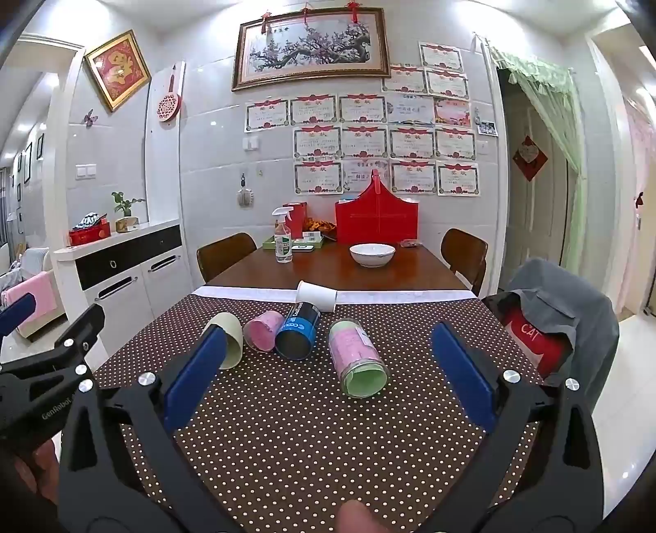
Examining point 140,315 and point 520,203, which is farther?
point 520,203

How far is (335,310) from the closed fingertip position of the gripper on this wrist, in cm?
48.5

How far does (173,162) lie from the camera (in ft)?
4.739

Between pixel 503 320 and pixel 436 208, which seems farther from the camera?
pixel 436 208

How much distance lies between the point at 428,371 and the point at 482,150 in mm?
1449

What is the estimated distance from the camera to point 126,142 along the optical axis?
1.225 meters

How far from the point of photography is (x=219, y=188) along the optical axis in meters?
1.489

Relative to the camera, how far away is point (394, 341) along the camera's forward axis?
45.8 centimetres

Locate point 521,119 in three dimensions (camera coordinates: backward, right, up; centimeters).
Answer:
(-161.5, 180.0, 126.7)

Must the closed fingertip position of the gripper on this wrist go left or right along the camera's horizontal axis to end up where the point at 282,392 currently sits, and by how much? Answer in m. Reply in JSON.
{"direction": "left", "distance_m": 0.075}

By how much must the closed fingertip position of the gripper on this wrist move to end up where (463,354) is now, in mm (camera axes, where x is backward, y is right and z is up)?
(48, 50, -2)

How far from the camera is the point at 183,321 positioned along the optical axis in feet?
1.752

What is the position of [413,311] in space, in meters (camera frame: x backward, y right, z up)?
(-0.575, 0.201, -0.139)

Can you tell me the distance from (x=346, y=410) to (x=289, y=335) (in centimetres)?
16.1

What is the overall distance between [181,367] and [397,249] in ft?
3.692

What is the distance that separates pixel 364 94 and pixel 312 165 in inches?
20.93

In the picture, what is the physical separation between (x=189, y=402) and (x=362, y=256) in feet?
2.746

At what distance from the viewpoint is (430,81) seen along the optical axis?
118.3cm

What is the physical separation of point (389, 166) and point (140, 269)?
61.70 inches

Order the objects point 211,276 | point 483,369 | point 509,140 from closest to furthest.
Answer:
1. point 483,369
2. point 211,276
3. point 509,140

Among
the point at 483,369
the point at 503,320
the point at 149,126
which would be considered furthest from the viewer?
the point at 149,126

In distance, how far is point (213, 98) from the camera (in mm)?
1327

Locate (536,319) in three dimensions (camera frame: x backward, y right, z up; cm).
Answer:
(-54.2, 60.7, -19.5)

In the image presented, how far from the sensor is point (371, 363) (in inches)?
12.51

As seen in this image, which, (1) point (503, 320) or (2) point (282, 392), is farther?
(1) point (503, 320)

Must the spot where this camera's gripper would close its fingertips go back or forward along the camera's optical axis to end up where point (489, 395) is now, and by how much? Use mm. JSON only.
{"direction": "back", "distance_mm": 69}

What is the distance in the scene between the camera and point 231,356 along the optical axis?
0.396 metres
